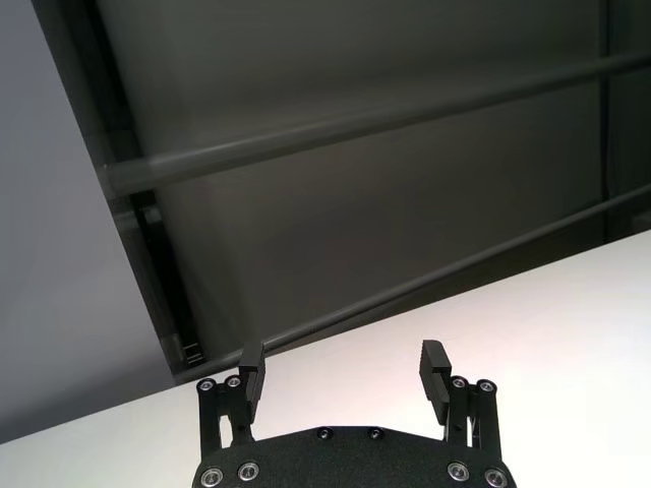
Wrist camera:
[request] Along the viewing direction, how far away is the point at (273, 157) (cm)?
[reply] Somewhere near 64.7 cm.
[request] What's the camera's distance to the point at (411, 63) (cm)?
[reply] Roughly 94.5 cm from the viewpoint.
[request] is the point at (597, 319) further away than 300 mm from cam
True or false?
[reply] true
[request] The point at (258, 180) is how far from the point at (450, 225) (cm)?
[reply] Looks like 54.3 cm.
